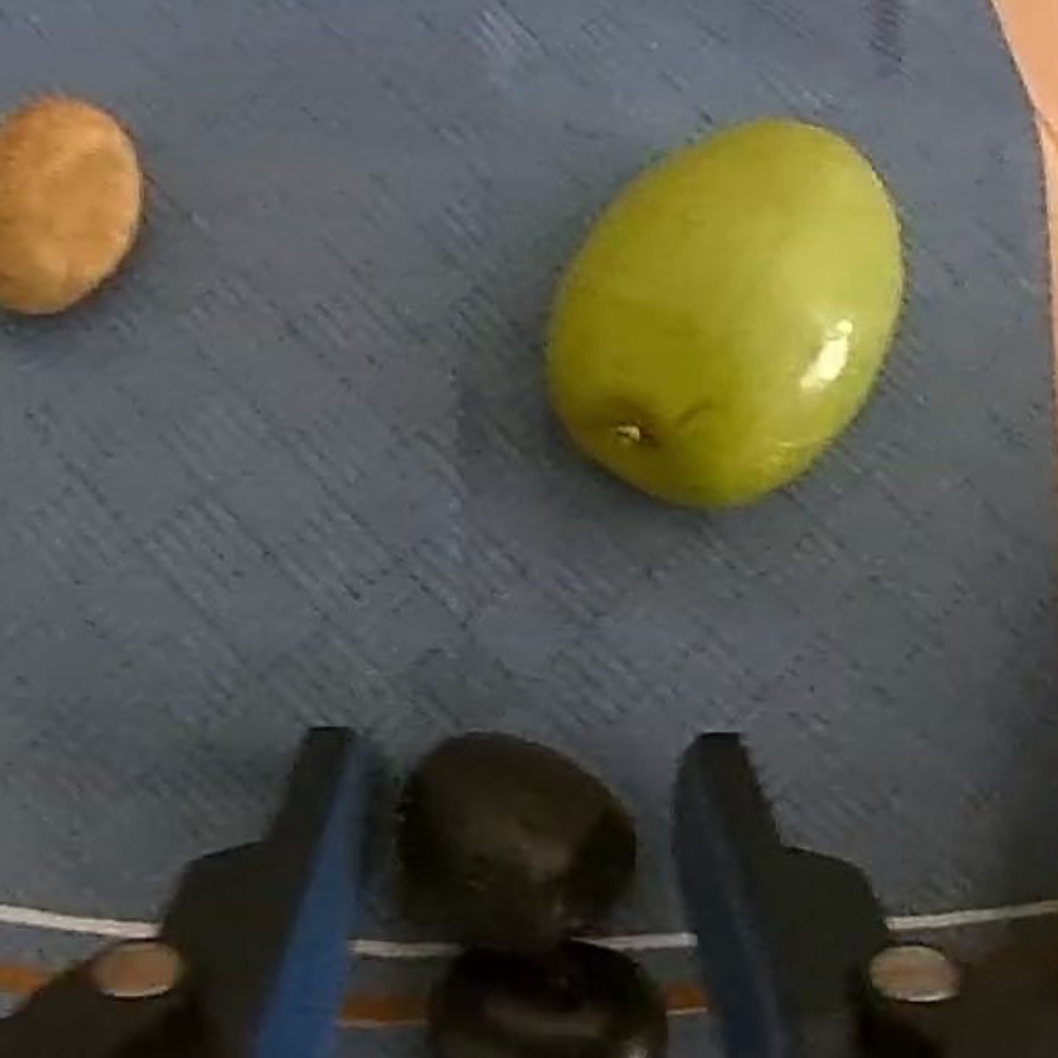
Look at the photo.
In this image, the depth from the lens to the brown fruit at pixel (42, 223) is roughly 12 centimetres.
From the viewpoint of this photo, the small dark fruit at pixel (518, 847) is 11 centimetres away.
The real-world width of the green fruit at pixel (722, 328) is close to 4 centimetres.
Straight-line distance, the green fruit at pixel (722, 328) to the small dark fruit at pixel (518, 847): 6 centimetres.
